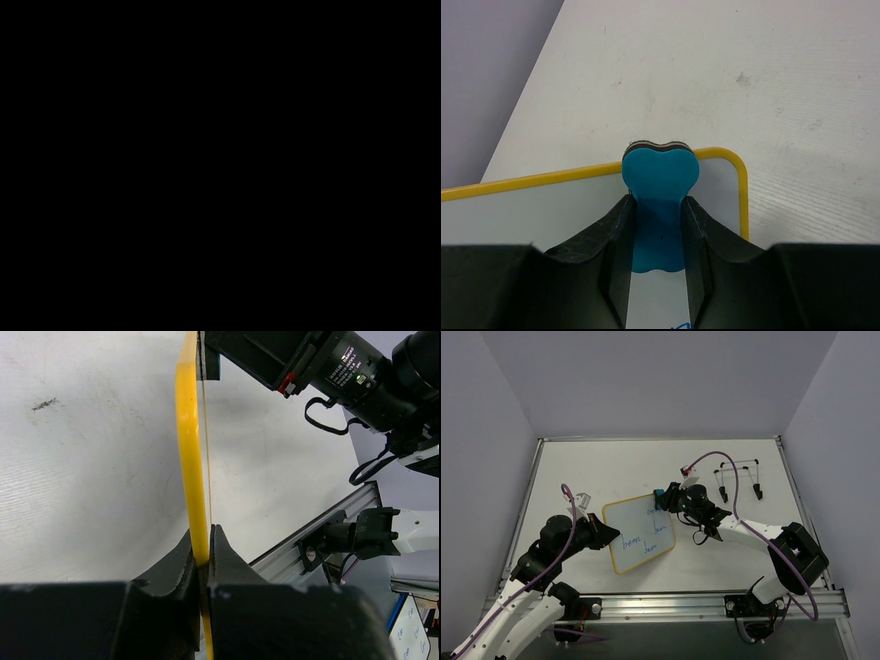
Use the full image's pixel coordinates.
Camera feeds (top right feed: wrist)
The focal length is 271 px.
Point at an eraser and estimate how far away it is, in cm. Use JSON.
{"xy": [660, 179], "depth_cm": 13.5}
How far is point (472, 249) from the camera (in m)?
0.034
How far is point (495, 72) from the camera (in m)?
0.595
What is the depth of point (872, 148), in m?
0.220
